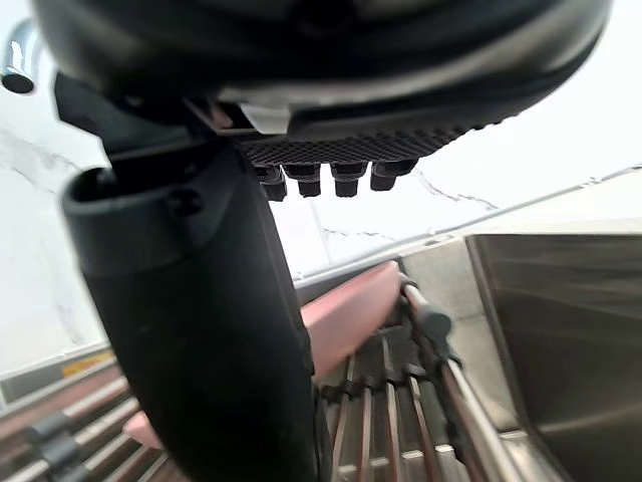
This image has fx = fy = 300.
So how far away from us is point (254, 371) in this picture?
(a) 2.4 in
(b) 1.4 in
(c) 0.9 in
a
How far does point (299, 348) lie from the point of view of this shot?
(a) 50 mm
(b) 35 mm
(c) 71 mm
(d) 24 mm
c
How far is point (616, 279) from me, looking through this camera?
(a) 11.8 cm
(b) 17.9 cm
b
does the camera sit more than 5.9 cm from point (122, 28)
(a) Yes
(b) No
b
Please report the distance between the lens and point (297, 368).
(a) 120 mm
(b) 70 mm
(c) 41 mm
b
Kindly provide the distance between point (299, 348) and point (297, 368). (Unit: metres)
0.004 m
